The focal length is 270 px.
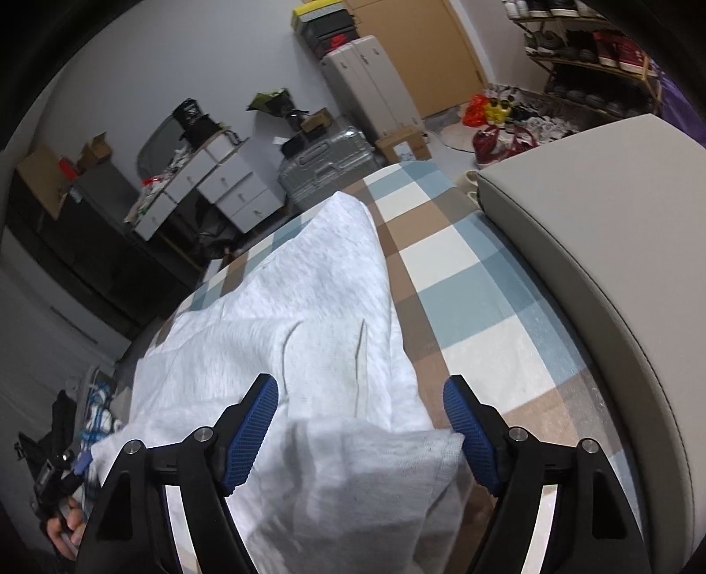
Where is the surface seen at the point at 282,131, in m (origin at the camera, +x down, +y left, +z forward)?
(-1.190, 0.538, 1.525)

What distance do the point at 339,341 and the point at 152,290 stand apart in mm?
2277

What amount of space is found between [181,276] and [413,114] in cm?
193.0

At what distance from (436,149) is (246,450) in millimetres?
1514

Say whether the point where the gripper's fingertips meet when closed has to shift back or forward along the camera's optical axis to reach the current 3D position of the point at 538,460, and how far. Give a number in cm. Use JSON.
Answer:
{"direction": "back", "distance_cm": 7.2}

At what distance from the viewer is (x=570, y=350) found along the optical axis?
14.3 cm

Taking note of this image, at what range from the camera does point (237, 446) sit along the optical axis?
70mm

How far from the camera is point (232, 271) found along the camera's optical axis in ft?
1.547

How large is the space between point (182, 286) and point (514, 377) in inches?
86.54

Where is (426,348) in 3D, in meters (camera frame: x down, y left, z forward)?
(0.032, -0.050, 0.202)

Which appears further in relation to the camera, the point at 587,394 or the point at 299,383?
the point at 299,383

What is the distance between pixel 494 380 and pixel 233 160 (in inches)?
63.42

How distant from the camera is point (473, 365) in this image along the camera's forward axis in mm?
176

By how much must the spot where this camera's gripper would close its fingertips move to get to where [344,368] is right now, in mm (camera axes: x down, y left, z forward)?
(5, 12, 52)

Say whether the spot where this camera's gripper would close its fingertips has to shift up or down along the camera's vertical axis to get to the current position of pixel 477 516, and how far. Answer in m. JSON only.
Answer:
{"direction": "down", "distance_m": 0.089}

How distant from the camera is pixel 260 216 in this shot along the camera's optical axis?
1549 millimetres

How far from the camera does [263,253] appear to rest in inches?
17.37

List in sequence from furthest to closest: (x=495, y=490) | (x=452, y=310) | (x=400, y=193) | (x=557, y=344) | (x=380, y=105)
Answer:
(x=380, y=105)
(x=400, y=193)
(x=452, y=310)
(x=557, y=344)
(x=495, y=490)

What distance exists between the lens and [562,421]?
0.123 m

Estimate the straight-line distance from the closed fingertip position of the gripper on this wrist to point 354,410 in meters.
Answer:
0.045

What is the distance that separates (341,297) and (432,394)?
102 mm

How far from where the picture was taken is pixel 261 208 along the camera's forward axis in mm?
1515

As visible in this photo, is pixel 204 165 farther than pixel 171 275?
No

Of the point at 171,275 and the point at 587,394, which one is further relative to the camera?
the point at 171,275

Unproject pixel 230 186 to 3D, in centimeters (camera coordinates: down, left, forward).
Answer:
(-69.9, 76.6, 135.3)

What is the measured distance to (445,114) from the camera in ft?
4.965

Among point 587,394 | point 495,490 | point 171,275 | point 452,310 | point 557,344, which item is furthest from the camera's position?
point 171,275
